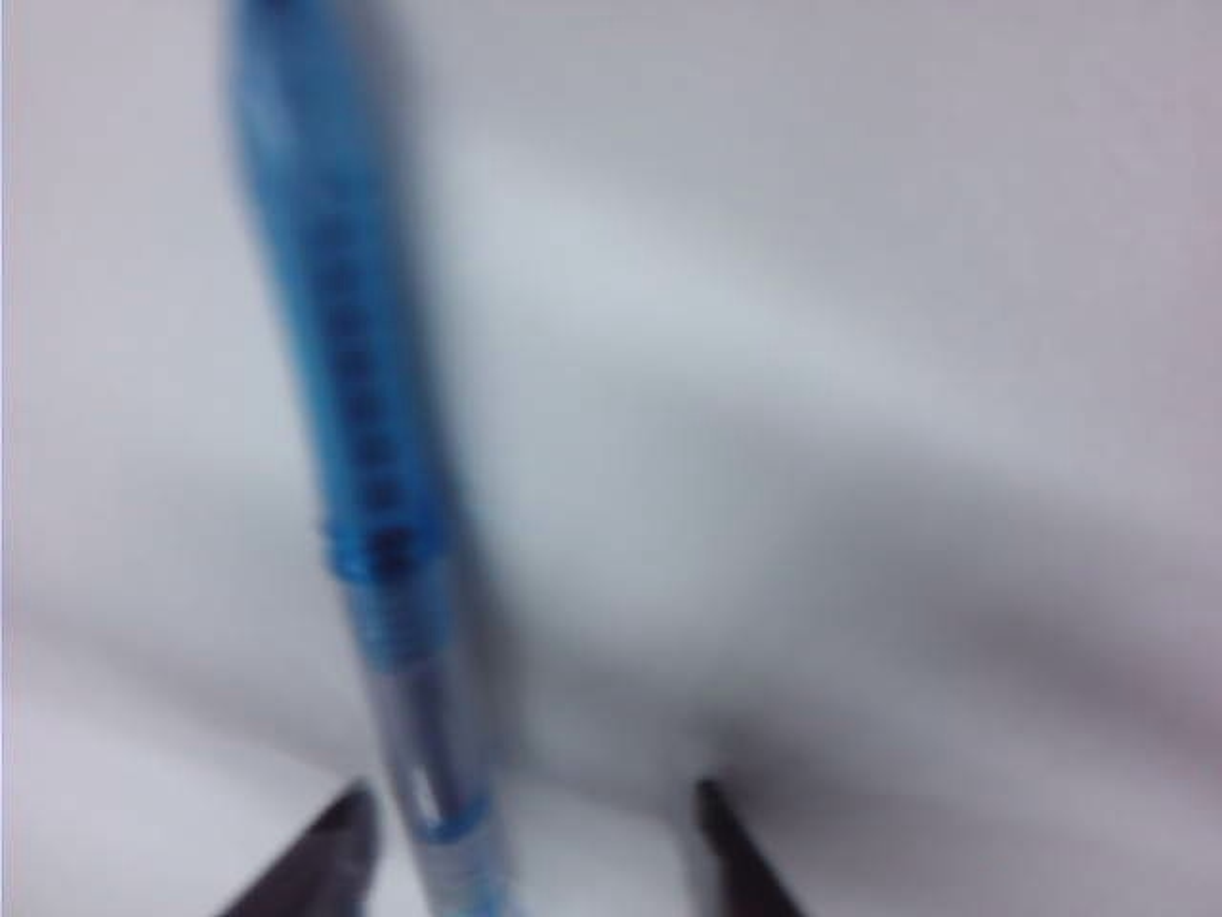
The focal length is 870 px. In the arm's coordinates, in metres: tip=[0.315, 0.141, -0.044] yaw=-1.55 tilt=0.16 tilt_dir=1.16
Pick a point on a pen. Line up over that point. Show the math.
Pen: pixel (354, 440)
Where the gripper would land: (558, 734)
Gap right in the image ≈ -0.016 m
Gap up in the image ≈ 0.042 m
Image right, in the arm's axes = (cos(yaw), sin(yaw)) = (cos(-1.55), sin(-1.55)) = (0.021, -1.000)
Image up, in the arm's axes = (-sin(yaw), cos(yaw)) = (1.000, 0.021)
Move = gap right × image right + gap up × image up = -0.016 × (0.021, -1.000) + 0.042 × (1.000, 0.021) = (0.042, 0.017) m
Goal = tip + move = (0.315, 0.141) + (0.042, 0.017) = (0.357, 0.158) m
Length of the move = √(0.042² + 0.017²) = 0.045 m
Already lined up (within 0.02 m)? 0.045 ≥ 0.02, so no
